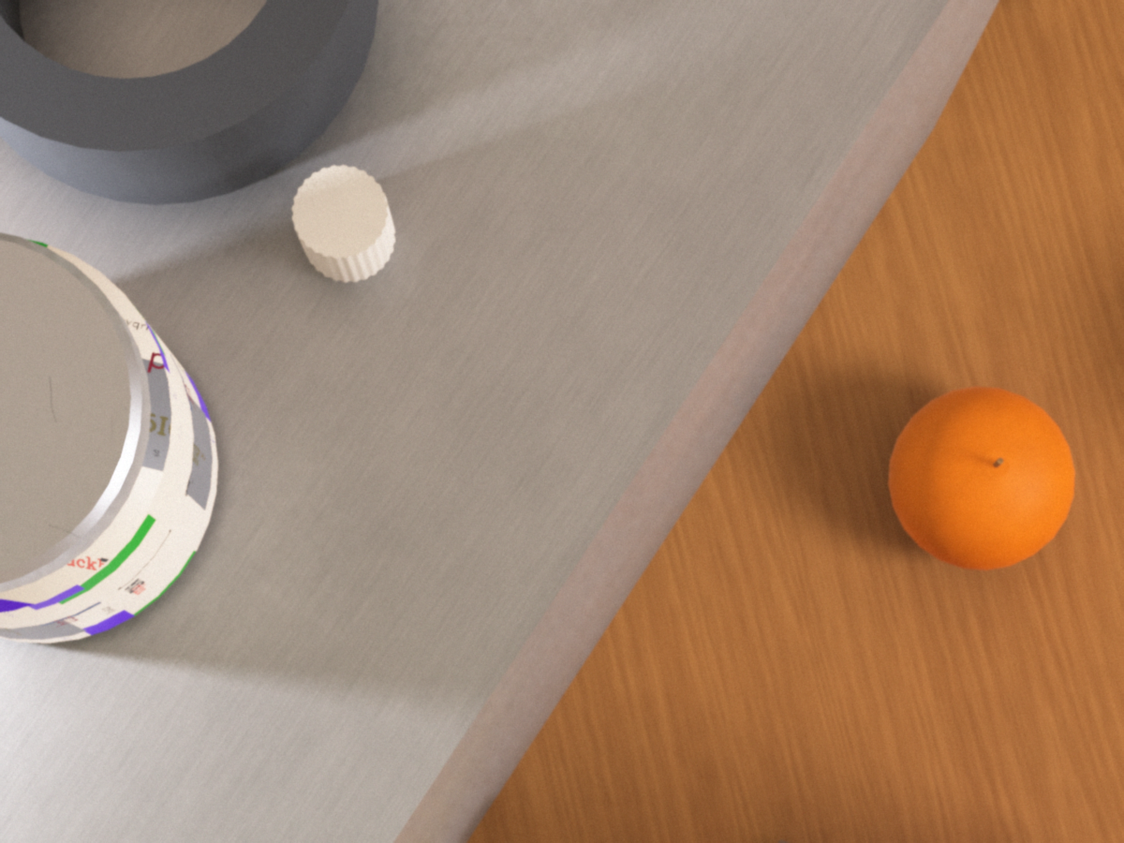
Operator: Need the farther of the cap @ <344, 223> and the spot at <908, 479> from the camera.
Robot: the spot at <908, 479>
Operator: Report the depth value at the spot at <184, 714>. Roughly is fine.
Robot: 0.59 m
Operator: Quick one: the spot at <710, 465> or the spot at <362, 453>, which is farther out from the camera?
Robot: the spot at <710, 465>
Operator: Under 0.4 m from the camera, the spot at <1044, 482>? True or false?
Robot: false
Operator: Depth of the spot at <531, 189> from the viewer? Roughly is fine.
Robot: 0.62 m
